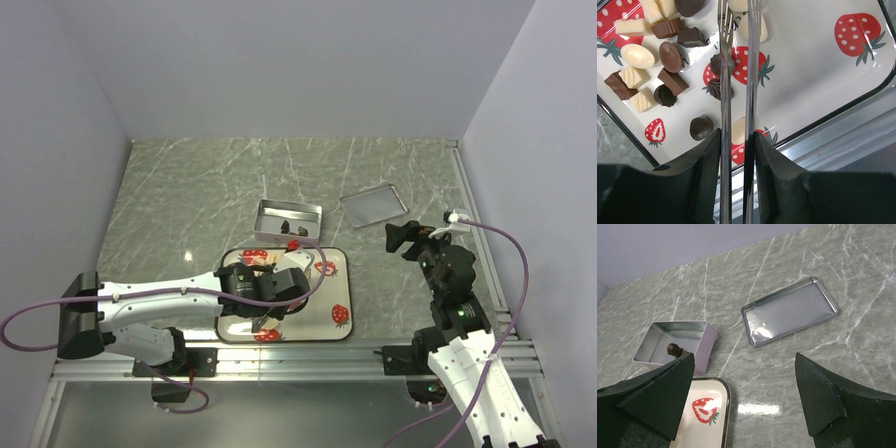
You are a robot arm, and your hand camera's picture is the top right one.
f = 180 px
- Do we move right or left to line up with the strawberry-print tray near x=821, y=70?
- right
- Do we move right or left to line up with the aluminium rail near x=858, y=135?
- right
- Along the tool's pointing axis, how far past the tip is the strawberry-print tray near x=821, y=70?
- about 108 millimeters
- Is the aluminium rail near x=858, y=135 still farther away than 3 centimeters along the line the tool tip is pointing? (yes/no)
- yes
